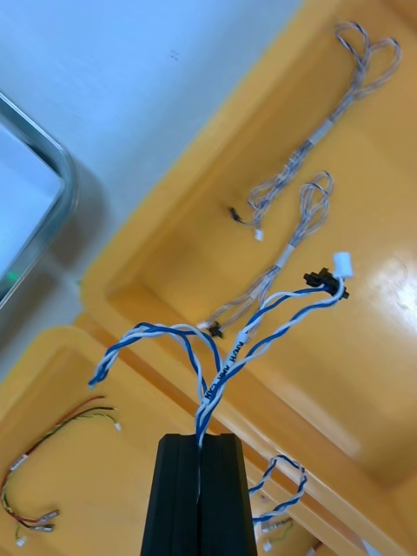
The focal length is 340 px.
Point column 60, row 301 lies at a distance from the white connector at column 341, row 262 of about 23.5 centimeters.
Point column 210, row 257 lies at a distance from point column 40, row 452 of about 24.6 centimeters.
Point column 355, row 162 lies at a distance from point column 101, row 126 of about 19.5 centimeters.
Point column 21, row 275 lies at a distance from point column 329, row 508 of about 28.5 centimeters.
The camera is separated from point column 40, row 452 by 32.1 centimeters.
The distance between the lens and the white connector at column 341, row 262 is 26.7 centimeters.
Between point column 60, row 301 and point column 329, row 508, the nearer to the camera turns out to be point column 329, row 508.
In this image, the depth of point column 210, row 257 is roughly 27.5 centimeters.
